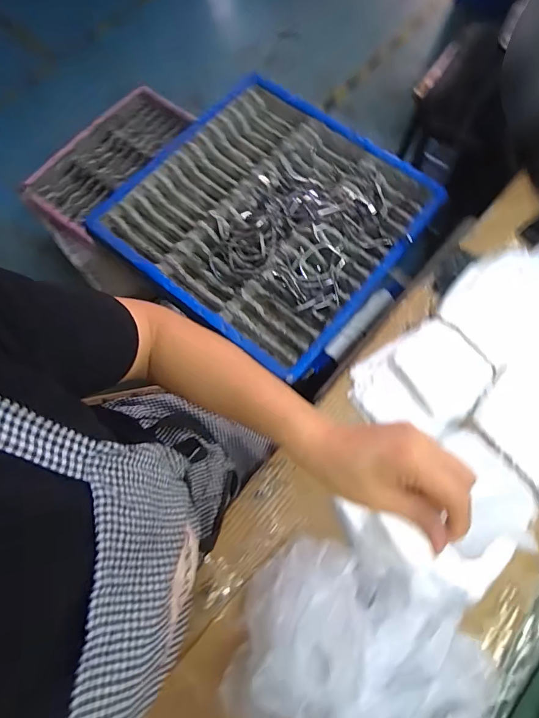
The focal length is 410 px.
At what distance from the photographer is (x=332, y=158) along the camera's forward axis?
36.17 inches

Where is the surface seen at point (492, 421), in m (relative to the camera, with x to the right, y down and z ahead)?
(0.284, 0.080, 0.515)

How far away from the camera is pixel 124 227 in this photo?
2.890ft

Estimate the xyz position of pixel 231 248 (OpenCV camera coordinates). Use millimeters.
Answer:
(-80, -231, 847)

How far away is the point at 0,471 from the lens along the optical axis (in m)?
0.21

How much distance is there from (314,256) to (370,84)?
4.444ft

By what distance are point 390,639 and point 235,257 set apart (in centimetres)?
70.2

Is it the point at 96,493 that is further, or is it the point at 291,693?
the point at 291,693

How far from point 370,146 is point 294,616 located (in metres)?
0.92

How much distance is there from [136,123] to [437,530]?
61.57 inches

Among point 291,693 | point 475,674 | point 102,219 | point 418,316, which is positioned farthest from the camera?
point 102,219

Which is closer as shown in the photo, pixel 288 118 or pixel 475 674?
pixel 475 674

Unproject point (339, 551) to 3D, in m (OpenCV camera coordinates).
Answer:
(0.067, 0.185, 0.389)

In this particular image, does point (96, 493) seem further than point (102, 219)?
No

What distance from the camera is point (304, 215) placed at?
32.31 inches

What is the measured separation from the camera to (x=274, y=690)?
0.30 meters

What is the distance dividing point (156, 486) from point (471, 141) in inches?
38.51

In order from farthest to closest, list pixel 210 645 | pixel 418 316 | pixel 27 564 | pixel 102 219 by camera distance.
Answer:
pixel 102 219 > pixel 418 316 > pixel 210 645 > pixel 27 564

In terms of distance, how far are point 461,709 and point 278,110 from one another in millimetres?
1083

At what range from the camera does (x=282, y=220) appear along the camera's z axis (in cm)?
83.0

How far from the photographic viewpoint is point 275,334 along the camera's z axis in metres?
0.81

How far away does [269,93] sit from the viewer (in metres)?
0.96

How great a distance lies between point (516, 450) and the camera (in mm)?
494
